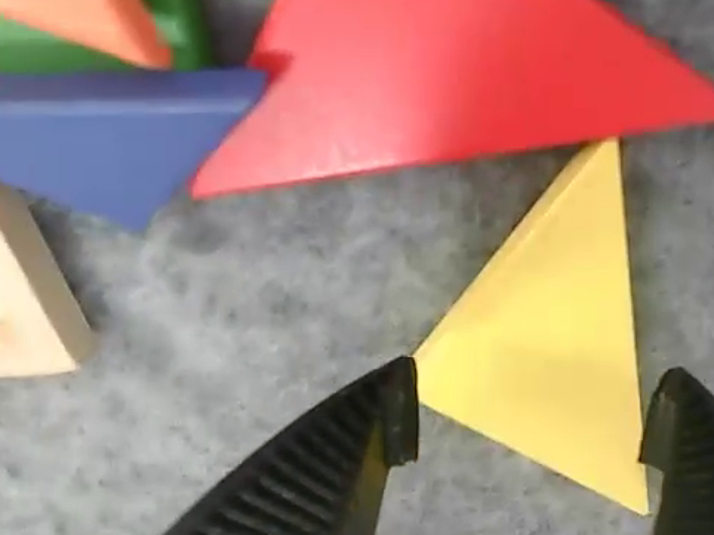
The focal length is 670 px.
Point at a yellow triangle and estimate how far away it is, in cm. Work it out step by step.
Pixel: (529, 362)
Edge pixels: (422, 344), (631, 327)
Span in pixels = sqrt((631 - 422)**2 + (344 - 327)**2) = 210 px
Actual span ~ 4.1 cm
Depth = focal length * actual span / span in pixels = 670 * 4.1 / 210 = 13.1 cm
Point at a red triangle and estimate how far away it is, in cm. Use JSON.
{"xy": [419, 40], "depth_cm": 10.5}
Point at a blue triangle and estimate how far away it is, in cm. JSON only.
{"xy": [104, 144], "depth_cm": 11.1}
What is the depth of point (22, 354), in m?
0.14
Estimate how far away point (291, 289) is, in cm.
14.1
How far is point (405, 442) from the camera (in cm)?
11.4
